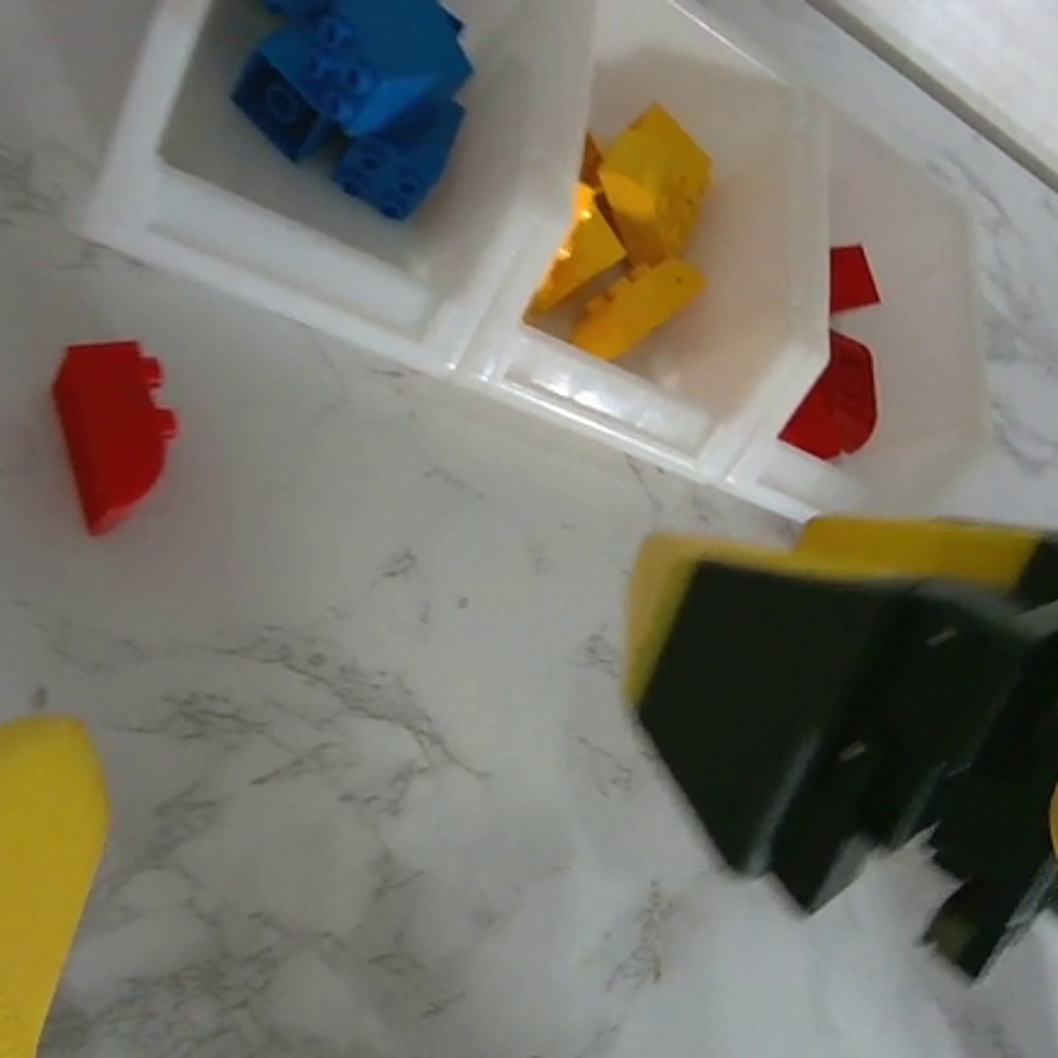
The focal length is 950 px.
In a mirror-image copy of the picture, is the studs-up blue brick seen at <391, 57> farther left than the studs-up red brick seen at <117, 430>?
yes
If objects are stored in an array ordered by image column, with index 0 at the left, which gets index 0: the studs-up blue brick seen at <391, 57> or the studs-up red brick seen at <117, 430>?
the studs-up red brick
